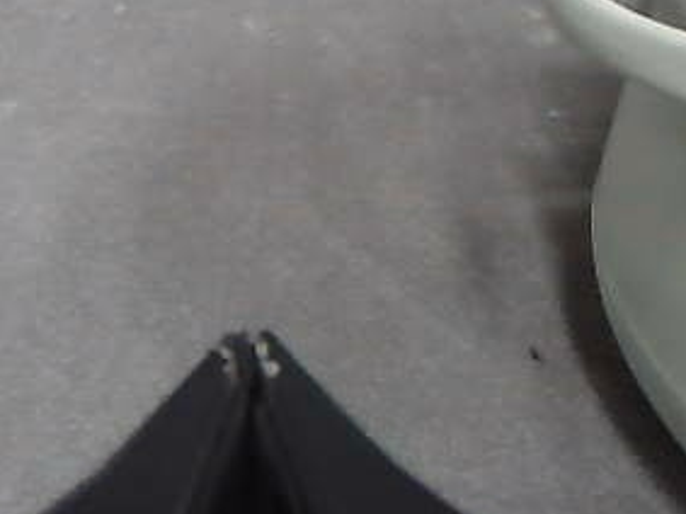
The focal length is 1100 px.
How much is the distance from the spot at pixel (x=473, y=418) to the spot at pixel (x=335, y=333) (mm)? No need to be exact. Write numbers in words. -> Forty-five millimetres
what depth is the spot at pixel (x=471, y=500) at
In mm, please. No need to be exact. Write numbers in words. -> Two hundred seventy-one millimetres
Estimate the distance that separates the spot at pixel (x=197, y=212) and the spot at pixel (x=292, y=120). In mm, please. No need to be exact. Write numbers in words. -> Sixty-six millimetres
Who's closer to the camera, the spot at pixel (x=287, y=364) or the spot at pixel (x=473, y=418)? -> The spot at pixel (x=287, y=364)
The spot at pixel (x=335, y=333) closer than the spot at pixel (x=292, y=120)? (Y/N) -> Y
